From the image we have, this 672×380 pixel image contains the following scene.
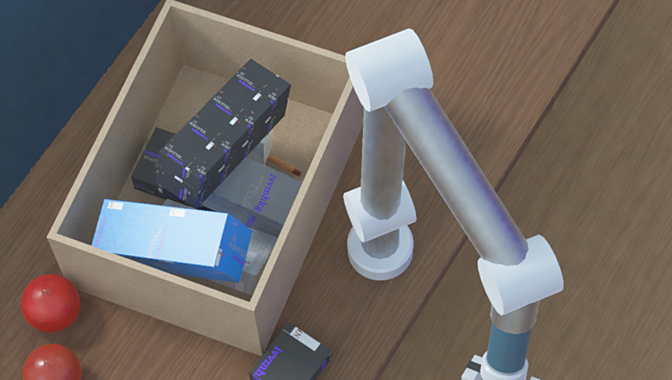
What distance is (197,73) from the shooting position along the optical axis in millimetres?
2612

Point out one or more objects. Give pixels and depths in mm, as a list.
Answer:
- box (222, 134): 2332 mm

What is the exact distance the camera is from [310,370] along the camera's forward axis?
2.37 meters

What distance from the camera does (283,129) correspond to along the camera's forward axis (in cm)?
256.6

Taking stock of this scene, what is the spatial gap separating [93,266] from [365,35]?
1.905 feet

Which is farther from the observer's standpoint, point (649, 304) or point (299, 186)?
point (649, 304)

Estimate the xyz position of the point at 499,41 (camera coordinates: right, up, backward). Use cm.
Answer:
(24.8, 22.5, -262.4)

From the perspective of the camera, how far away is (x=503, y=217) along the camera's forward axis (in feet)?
6.52

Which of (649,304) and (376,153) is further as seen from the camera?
(649,304)

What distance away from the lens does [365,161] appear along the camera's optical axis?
2158 millimetres

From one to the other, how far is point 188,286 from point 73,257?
0.588 feet

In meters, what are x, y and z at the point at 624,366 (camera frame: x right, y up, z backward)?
(0.505, -0.309, -3.041)

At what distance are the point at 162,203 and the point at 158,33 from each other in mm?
248

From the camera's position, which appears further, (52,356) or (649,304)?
(649,304)

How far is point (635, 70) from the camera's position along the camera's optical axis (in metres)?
3.30

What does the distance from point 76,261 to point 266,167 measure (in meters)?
0.29

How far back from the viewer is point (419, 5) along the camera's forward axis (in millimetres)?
2656

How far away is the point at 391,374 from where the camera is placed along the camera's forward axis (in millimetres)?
3046
